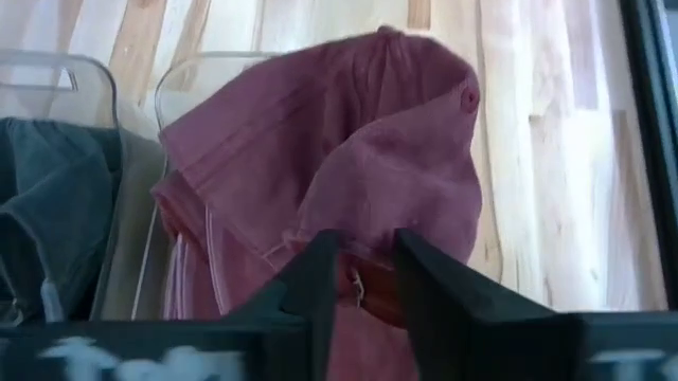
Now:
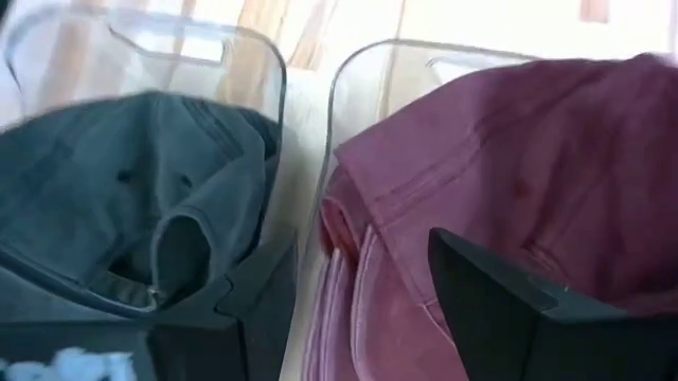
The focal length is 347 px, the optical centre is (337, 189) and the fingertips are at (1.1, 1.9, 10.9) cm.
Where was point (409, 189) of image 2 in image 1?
[213, 158]
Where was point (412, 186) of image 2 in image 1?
[215, 155]
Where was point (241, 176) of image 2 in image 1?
[76, 178]
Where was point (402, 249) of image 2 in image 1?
[218, 207]
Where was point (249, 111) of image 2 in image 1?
[109, 131]
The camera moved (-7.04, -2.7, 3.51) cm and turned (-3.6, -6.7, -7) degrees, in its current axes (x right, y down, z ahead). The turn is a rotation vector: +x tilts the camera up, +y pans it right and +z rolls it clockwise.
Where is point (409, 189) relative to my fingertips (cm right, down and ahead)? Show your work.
In image 1: (213, 158)
Lens distortion: small
Corrected for the turn = (213, 158) rotated by (3.6, 6.7, 7) degrees = (262, 125)
Parallax in x = 262 - 409 = -147 px
Pixels from centre = 262 - 337 = -75 px
Depth = (focal length · move right - pixels from centre · move ahead) / parallax = (347 · (-7.04) - (-75) · 3.51) / (-147) = (-2442.88 - (-263.25)) / (-147) = -2179.63 / (-147) = 14.8 cm
Right of the camera = (x - centre x) · depth / focal length = (409 - 337) · 14.8 / 347 = 3.1 cm
Down from the camera = (y - centre y) · depth / focal length = (189 - 189) · 14.8 / 347 = 0.0 cm
From the fingertips = (right, down, depth) - fingertips = (3.1, 0.0, 14.8) - (1.1, 1.9, 10.9) = (2.0, -1.9, 3.9) cm
Would closing now pinch that exact spot? no
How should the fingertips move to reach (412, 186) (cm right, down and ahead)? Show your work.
In image 1: (215, 155)
Lens distortion: small
Corrected for the turn = (215, 155) rotated by (3.6, 6.7, 7) degrees = (264, 122)
Parallax in x = 264 - 412 = -148 px
Pixels from centre = 264 - 337 = -73 px
Depth = (focal length · move right - pixels from centre · move ahead) / parallax = (347 · (-7.04) - (-73) · 3.51) / (-148) = (-2442.88 - (-256.23)) / (-148) = -2186.65 / (-148) = 14.8 cm
Right of the camera = (x - centre x) · depth / focal length = (412 - 337) · 14.8 / 347 = 3.2 cm
Down from the camera = (y - centre y) · depth / focal length = (186 - 189) · 14.8 / 347 = -0.1 cm
From the fingertips = (right, down, depth) - fingertips = (3.2, -0.1, 14.8) - (1.1, 1.9, 10.9) = (2.1, -2.0, 3.9) cm
Would closing now pinch that exact spot? no
